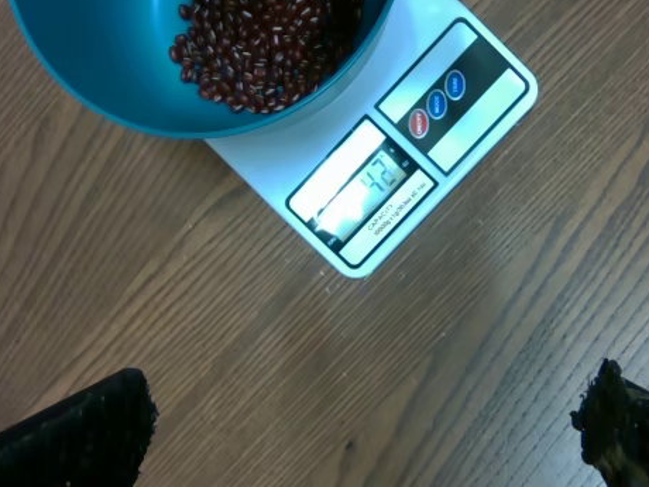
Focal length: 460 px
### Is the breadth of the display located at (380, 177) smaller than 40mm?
Yes

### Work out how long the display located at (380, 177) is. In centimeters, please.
5.3cm

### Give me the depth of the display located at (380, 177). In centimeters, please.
25.4cm

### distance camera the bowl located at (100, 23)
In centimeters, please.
22.3cm

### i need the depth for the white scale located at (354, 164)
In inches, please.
10.0in

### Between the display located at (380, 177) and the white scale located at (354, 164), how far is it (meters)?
0.016m

